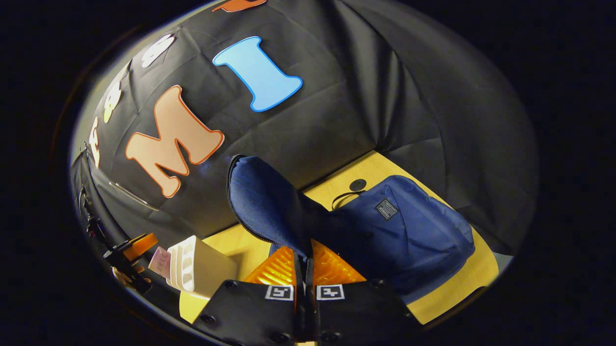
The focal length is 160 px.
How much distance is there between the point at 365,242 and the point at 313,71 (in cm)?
48.4

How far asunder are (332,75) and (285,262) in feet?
1.600

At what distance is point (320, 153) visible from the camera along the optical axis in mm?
501

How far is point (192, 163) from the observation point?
15.83 inches

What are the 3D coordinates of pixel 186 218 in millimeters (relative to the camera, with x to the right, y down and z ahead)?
(-543, 228, 517)

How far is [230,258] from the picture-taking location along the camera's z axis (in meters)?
0.433

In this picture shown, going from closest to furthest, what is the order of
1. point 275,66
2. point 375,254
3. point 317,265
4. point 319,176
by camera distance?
point 317,265
point 375,254
point 275,66
point 319,176

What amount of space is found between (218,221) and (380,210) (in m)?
0.623

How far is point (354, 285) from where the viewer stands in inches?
2.28

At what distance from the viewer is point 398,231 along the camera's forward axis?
0.723ft

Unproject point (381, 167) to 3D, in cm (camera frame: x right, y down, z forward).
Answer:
(24.8, -2.1, 48.8)

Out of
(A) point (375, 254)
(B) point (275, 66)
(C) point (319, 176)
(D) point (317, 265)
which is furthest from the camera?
(C) point (319, 176)

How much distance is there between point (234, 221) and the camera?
1.945ft

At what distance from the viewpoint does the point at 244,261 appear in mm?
409

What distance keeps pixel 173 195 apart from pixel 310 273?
621mm

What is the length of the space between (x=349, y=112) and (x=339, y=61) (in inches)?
7.61

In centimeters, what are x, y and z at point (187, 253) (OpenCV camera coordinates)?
(-38.3, 28.7, 32.2)

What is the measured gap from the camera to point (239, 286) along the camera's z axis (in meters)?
0.054

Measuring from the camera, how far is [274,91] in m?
0.371

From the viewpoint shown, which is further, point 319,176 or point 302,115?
point 319,176

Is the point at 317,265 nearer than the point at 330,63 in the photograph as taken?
Yes

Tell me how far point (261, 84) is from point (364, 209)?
0.438m

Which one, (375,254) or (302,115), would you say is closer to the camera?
(375,254)
